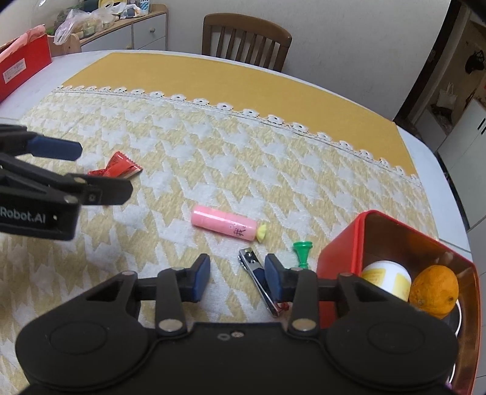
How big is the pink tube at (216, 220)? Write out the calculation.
Physical span ≈ 5.2 cm
Edges: (192, 214), (256, 231)
Span in pixels = √((256 - 192)² + (231 - 214)²) = 66 px
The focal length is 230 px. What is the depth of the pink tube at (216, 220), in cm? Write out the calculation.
Distance from the camera = focal length × physical span / span in pixels = 230 × 5.2 / 66 = 18.1 cm
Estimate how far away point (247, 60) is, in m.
0.880
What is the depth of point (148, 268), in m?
0.158
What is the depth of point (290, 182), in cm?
22.7
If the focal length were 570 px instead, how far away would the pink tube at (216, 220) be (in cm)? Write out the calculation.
Distance from the camera = focal length × physical span / span in pixels = 570 × 5.2 / 66 = 44.9 cm
